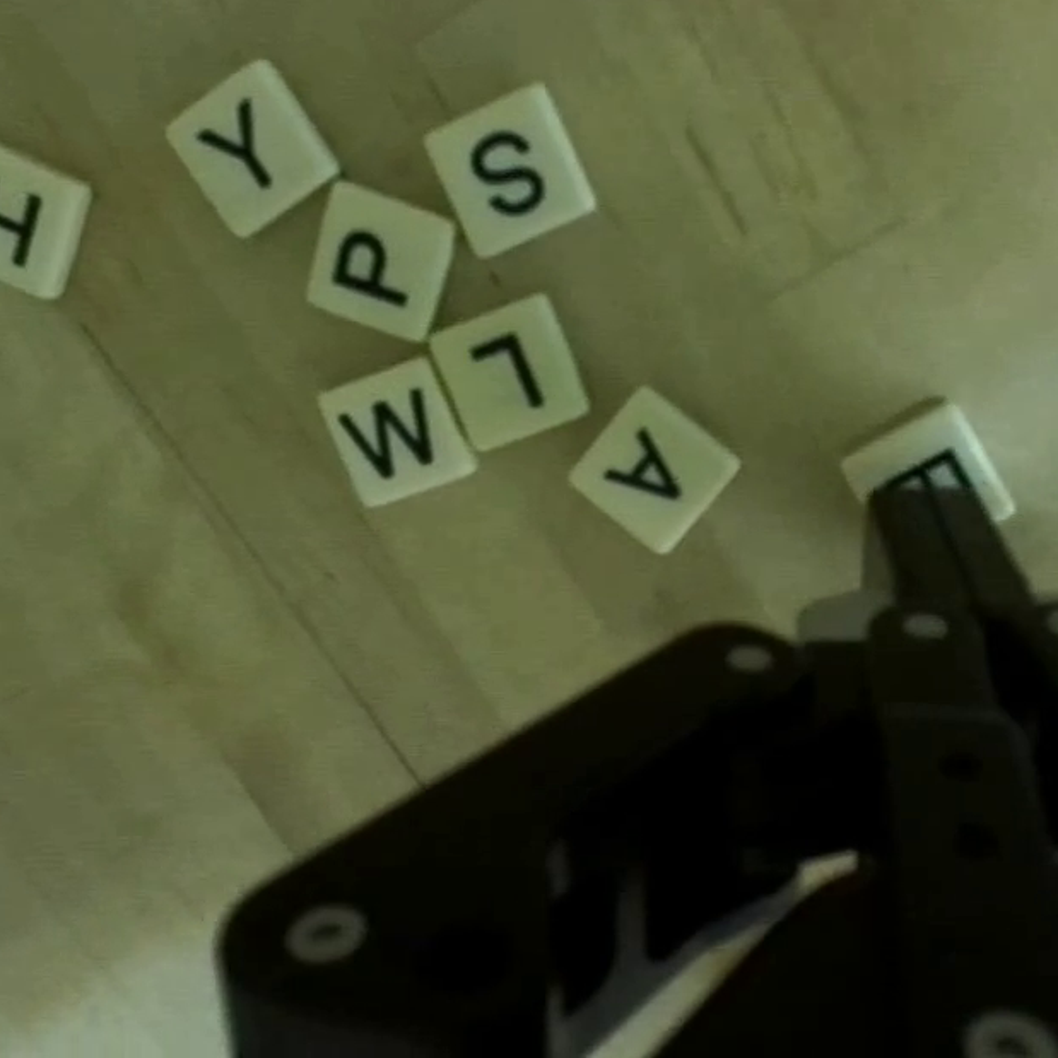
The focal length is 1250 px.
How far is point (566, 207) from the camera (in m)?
0.175
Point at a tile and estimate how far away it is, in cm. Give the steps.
Position in the image: (655, 470)
Edge pixels: (605, 430), (704, 512)
Size in the image = √((704 − 605)² + (512 − 430)²) = 129 px
Real size ≈ 1.9 cm
Depth = focal length × real size / size in the image = 1250 × 1.9 / 129 = 18.4 cm
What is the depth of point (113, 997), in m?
0.227
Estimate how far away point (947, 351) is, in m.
0.177
